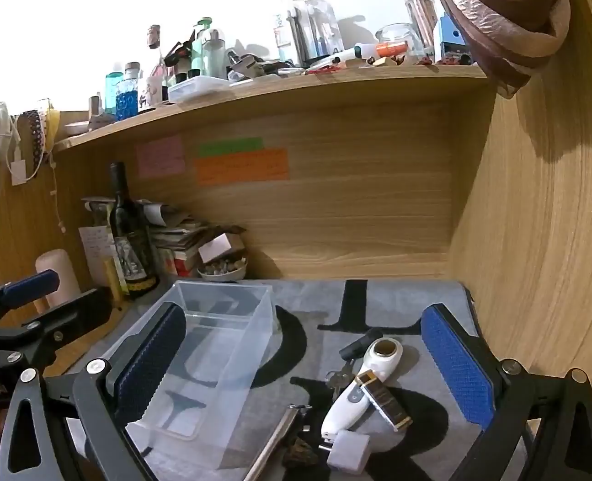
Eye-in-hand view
The distance between the lens and the spot at [319, 40] is 409 mm.
From the lens, the spot at [437, 295] is about 416 mm away.
Of the spot at [193, 349] and the spot at [127, 321], the shallower in depth is the spot at [193, 349].
In this image, the depth of the spot at [443, 446] is roughly 190 mm.
The real-world distance between the spot at [437, 295] and the spot at [146, 373] is approximately 443 mm.
Relative to the camera, the spot at [194, 392] sits at a depth of 299 mm.
Between the spot at [319, 40] and the spot at [194, 392], the distance is 579 mm.
